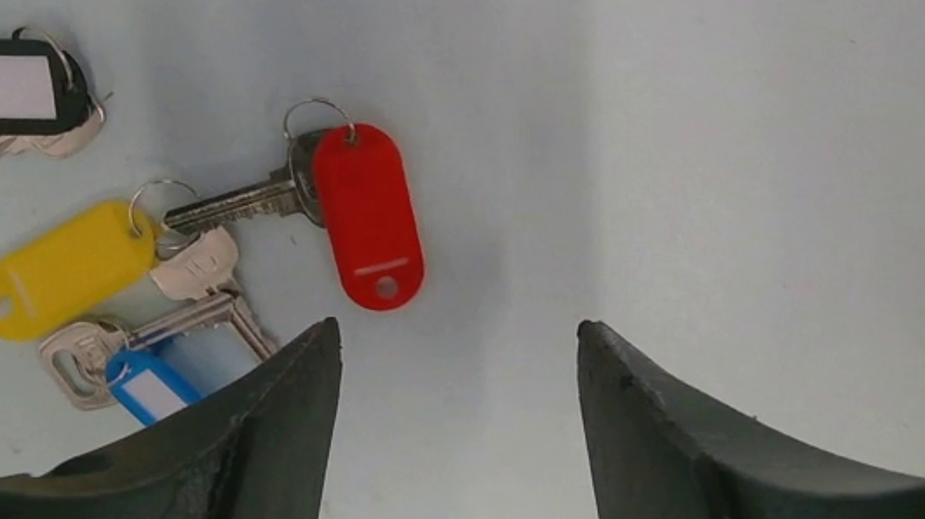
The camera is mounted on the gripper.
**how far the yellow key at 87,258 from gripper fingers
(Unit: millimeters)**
94 mm

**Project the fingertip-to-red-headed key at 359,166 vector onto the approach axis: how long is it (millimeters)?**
44 mm

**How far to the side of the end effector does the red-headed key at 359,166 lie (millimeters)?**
24 mm left

